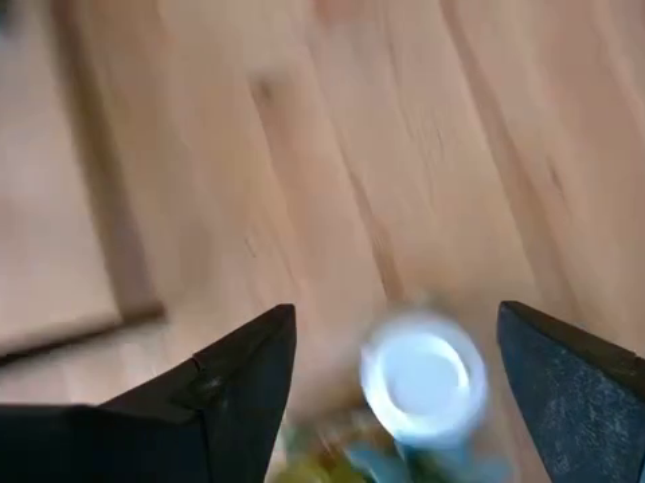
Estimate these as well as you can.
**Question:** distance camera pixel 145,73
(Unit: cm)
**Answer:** I'd estimate 30.5 cm.

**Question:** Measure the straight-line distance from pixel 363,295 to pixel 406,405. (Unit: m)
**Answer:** Roughly 0.117 m in a straight line.

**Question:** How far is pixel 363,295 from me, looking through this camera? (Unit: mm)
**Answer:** Roughly 270 mm from the viewpoint.

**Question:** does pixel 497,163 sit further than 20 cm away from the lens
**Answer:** Yes.

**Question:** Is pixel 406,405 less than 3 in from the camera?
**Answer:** No.

